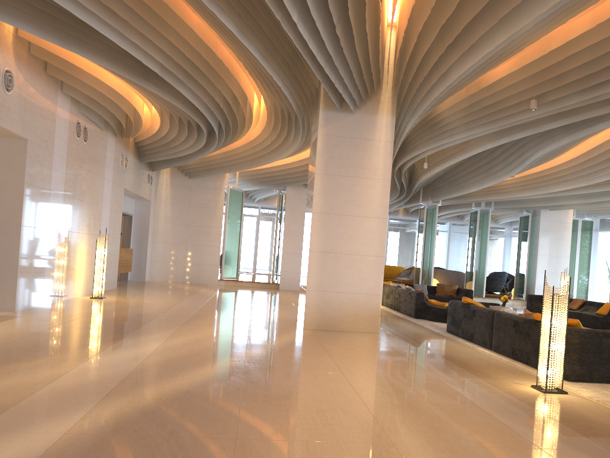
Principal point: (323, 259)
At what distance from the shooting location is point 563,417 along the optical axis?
430 centimetres

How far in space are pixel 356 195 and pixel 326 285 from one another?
60.6 inches

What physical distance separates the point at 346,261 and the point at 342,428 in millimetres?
5066

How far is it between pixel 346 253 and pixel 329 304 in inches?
33.8

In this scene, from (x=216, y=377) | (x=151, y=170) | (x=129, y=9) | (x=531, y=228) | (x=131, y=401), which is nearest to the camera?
(x=131, y=401)

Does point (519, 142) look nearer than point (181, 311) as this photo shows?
No

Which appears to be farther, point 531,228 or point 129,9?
point 531,228

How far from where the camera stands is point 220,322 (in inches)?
333

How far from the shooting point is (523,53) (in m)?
7.08

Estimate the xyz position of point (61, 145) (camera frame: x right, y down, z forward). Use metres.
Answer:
(-4.60, -2.00, 9.28)

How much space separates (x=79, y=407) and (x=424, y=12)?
5194 millimetres

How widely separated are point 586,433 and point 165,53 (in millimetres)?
6587

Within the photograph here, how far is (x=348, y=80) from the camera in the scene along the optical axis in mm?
7446

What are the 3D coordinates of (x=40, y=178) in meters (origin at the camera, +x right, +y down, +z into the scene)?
(-4.55, -1.31, 8.49)

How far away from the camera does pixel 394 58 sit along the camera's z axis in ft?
27.3

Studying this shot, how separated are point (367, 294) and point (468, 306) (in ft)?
5.36

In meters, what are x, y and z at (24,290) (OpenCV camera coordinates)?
(-4.65, 0.48, 8.23)

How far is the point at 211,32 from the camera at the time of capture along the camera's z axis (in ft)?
23.7

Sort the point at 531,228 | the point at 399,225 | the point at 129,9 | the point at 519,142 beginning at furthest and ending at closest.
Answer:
the point at 399,225 > the point at 531,228 > the point at 519,142 > the point at 129,9

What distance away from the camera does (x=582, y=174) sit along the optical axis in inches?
509

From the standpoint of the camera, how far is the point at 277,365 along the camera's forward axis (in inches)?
216

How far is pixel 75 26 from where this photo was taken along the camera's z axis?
6.53m

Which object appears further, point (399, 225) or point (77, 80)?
point (399, 225)
